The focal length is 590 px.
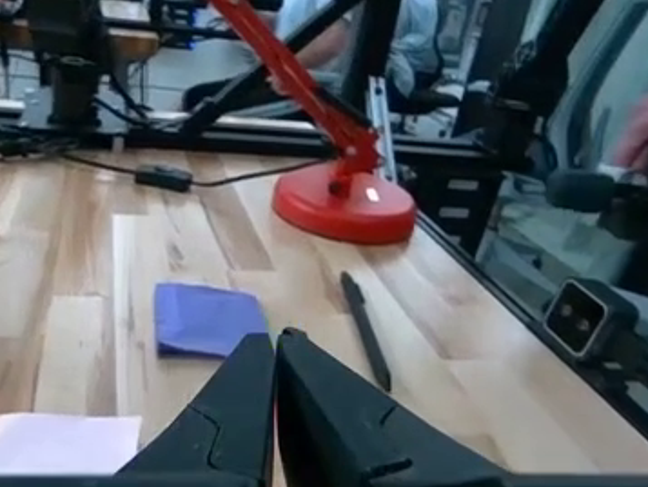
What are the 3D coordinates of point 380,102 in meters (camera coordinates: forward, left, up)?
(0.720, -0.063, 0.166)

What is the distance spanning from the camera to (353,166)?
593 mm

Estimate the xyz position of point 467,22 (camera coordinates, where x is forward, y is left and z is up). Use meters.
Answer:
(3.735, -0.839, 1.323)

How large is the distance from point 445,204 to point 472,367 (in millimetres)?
495

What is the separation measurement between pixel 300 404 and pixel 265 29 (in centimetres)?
46.6

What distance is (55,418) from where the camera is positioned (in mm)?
291

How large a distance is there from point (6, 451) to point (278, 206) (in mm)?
367

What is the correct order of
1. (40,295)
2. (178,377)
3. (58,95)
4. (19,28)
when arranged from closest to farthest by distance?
(178,377)
(40,295)
(58,95)
(19,28)

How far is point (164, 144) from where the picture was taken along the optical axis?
2.344 feet

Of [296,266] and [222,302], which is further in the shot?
[296,266]

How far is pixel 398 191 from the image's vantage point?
0.642 m

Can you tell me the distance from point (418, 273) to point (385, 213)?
0.076 meters

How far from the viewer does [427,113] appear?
3456mm

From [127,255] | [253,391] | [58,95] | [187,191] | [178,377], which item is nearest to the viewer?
[253,391]

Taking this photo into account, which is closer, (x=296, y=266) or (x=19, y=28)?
(x=296, y=266)

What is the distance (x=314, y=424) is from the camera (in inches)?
3.04

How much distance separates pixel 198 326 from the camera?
1.278 feet

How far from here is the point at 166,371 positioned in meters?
0.346

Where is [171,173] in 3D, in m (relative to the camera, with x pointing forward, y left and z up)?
(0.605, 0.161, 0.074)

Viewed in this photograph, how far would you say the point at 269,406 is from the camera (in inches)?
2.94

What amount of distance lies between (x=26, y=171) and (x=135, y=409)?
37.3 centimetres

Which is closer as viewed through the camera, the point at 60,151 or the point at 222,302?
the point at 222,302
